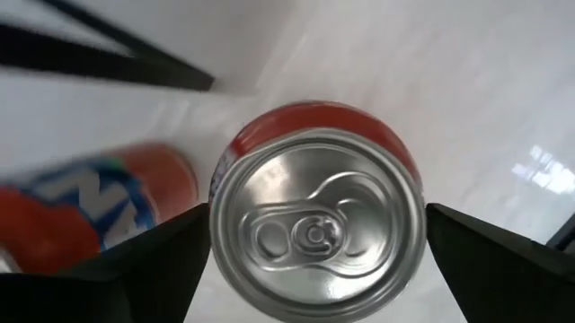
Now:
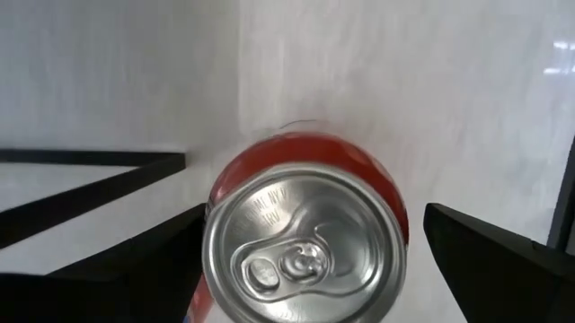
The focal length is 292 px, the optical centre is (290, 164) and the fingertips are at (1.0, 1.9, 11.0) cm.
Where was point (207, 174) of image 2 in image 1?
[226, 108]
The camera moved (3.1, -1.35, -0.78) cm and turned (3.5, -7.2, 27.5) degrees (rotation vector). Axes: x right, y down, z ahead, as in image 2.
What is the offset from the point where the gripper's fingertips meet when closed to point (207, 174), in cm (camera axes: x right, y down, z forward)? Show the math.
In image 1: (226, 108)
Lens distortion: small
Without the rotation = (226, 108) rotated by (-3.5, 7.2, -27.5) degrees = (249, 153)
Parallax in x = 249 - 207 = 42 px
Pixels from centre = 249 - 290 = -41 px
Depth = (focal length * move right - pixels from centre * move ahead) / parallax = (292 * 3.1 - (-41) * (-0.78)) / 42 = (905.2 - 31.98) / 42 = 873.22 / 42 = 20.8 cm
Right of the camera = (x - centre x) * depth / focal length = (207 - 290) * 20.8 / 292 = -5.9 cm
Down from the camera = (y - centre y) * depth / focal length = (174 - 164) * 20.8 / 292 = 0.7 cm
From the fingertips = (right, down, depth) - fingertips = (-5.9, 0.7, 20.8) - (1.0, 1.9, 11.0) = (-6.9, -1.2, 9.8) cm
If I closed now, would that point be between the fingertips? no
